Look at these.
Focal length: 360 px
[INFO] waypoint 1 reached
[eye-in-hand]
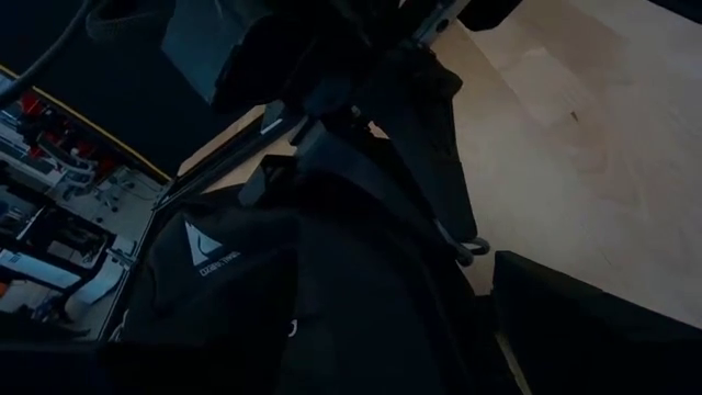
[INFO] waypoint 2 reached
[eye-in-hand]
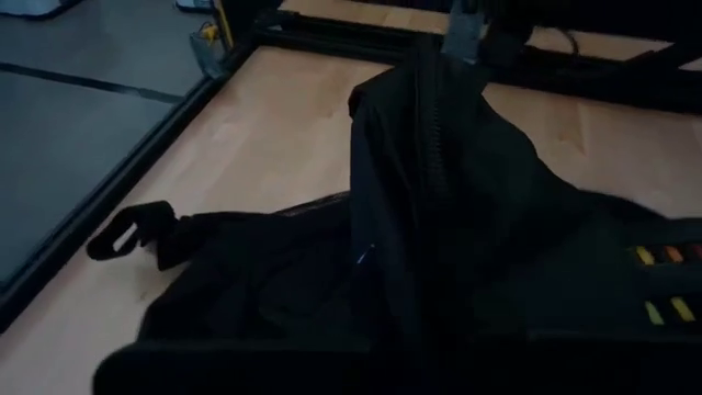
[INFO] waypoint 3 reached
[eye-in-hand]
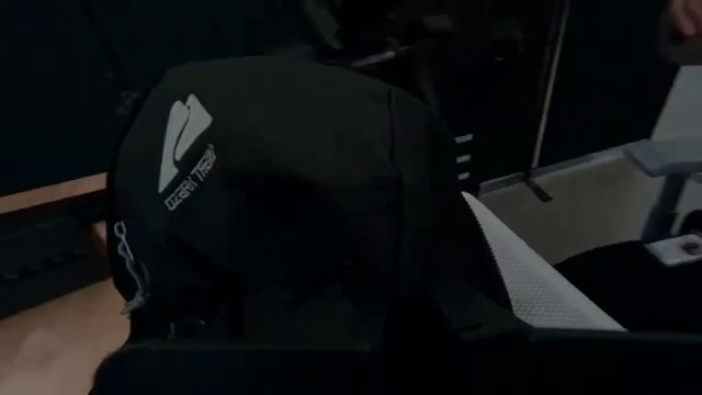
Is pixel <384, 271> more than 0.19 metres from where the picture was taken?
no
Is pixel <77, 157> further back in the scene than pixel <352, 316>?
yes
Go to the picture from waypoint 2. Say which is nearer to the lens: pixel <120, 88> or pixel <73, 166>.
Pretty sure it's pixel <73, 166>.
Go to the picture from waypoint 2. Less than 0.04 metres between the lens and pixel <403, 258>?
no
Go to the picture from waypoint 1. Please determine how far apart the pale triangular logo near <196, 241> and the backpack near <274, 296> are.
Around 0.178 metres, point to point.
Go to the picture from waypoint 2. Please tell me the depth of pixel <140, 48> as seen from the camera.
That's 2.289 metres.
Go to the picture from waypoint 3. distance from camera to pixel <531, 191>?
That's 1.929 metres.
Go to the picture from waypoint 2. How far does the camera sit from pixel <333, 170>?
Close to 0.405 metres.
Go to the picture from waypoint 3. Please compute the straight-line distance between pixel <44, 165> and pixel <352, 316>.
That's roughly 1.419 metres.
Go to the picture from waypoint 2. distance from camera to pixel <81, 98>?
Close to 1.962 metres.
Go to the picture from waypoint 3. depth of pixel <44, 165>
I'd estimate 1.096 metres.
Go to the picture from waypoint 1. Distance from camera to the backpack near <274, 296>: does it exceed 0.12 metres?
no
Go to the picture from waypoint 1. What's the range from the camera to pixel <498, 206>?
Approximately 0.267 metres.
